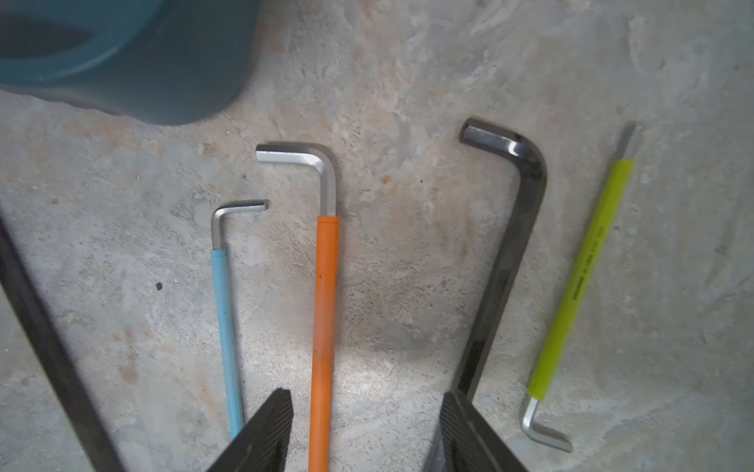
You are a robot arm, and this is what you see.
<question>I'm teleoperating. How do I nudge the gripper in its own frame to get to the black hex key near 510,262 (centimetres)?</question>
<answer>7.2 to the right / 2.2 up / 5.5 forward</answer>
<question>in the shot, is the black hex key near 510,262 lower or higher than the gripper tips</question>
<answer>higher</answer>
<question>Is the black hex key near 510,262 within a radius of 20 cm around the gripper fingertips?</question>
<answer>yes</answer>
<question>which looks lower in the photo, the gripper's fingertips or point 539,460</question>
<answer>point 539,460</answer>
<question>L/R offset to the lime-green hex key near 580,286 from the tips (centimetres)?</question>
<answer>10.9 to the right</answer>
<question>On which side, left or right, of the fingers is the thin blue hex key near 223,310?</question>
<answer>left</answer>
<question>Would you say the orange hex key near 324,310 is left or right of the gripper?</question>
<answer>left</answer>
